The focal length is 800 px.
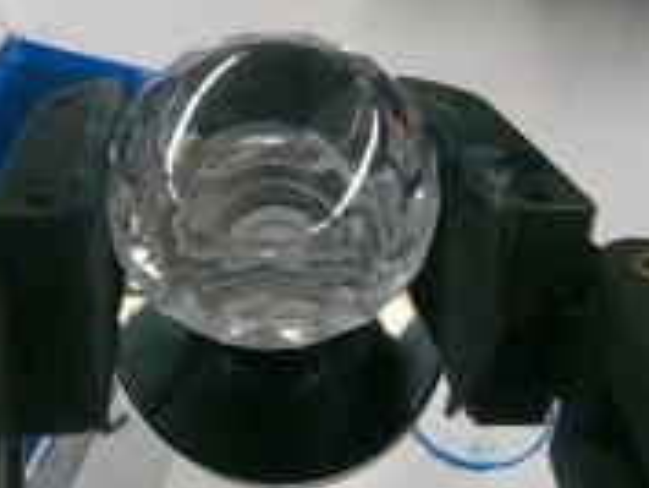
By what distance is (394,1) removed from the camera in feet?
0.994

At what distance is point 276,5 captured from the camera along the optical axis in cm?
30.3

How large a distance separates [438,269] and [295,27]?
8.47 inches

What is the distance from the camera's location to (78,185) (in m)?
0.081

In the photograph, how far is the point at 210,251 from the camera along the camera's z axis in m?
0.086

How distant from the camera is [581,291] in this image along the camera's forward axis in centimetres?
8.5

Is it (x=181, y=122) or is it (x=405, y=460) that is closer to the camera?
(x=181, y=122)

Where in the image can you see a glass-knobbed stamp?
(273, 199)

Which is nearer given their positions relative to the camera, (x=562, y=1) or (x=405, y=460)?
(x=405, y=460)

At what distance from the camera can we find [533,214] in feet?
0.265

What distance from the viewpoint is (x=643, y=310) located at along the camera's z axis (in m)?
0.075

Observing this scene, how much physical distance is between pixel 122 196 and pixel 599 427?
0.180 ft

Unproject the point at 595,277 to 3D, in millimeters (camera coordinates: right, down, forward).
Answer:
(26, 3, 81)

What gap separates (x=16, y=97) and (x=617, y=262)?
0.746ft

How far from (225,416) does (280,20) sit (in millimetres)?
222

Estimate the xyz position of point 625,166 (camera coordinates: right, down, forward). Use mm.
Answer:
(93, -25, 264)

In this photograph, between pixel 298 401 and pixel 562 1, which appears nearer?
pixel 298 401

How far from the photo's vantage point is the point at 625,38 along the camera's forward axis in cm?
29.3
